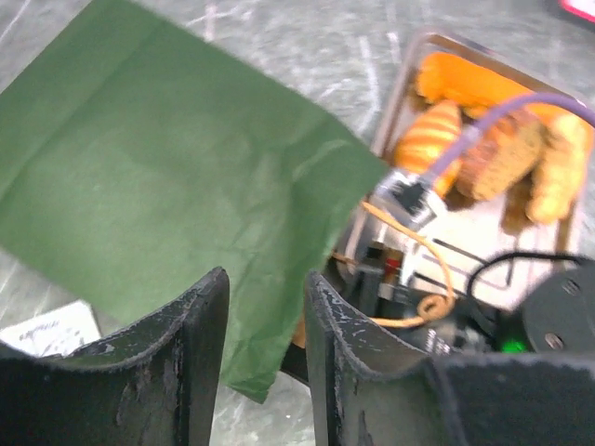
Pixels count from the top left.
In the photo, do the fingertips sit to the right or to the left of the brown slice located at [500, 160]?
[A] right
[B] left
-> B
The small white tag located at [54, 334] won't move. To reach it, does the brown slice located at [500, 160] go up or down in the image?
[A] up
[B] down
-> B
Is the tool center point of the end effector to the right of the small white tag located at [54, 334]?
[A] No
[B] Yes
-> B
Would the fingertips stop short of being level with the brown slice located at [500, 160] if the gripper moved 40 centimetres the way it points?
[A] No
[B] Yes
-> A
